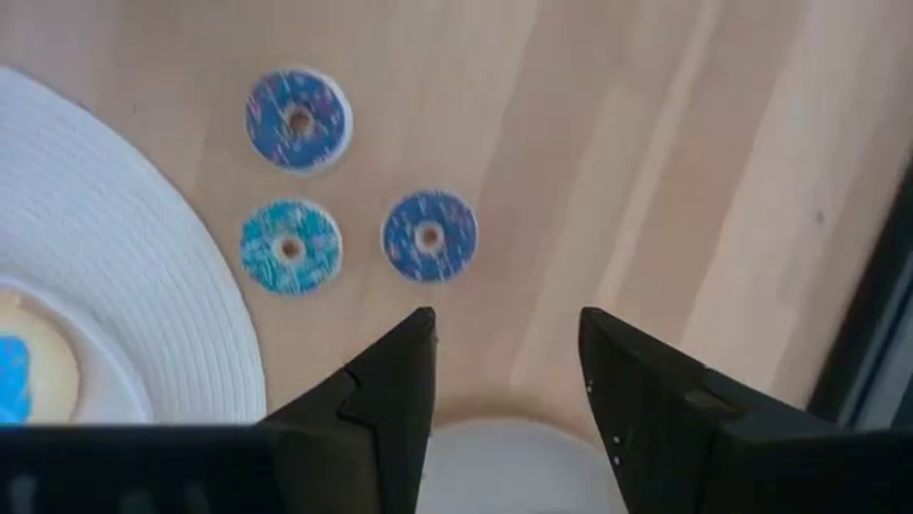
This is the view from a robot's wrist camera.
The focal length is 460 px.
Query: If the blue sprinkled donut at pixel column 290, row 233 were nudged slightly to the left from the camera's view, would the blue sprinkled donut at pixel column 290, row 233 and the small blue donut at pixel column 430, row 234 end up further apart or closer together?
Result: Further apart.
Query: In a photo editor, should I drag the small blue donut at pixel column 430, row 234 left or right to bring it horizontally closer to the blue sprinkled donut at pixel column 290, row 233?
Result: Left.
